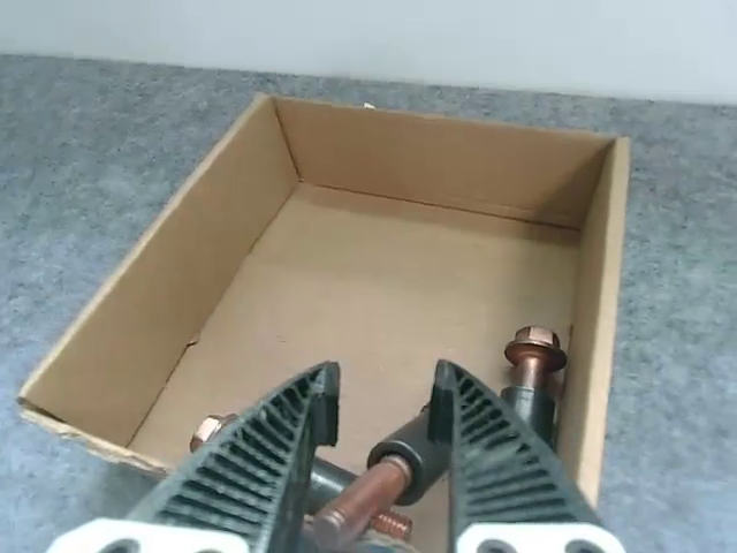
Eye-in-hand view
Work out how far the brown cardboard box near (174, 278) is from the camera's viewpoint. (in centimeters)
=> Approximately 19.1 centimeters
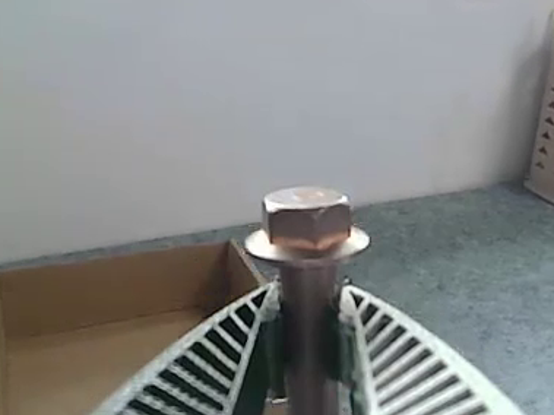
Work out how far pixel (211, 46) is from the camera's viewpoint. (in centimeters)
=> Approximately 49.1 centimeters
